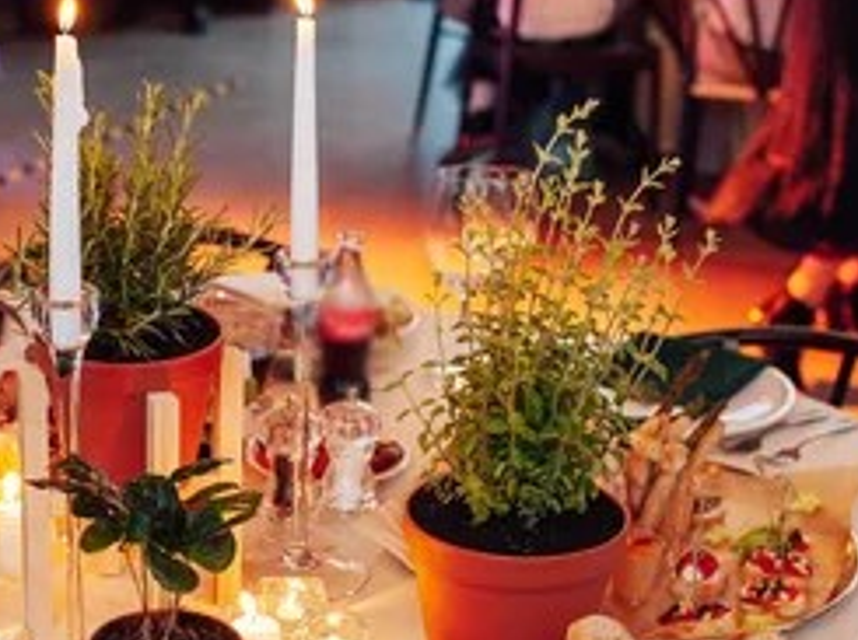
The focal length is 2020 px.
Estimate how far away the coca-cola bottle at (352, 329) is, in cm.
152.1
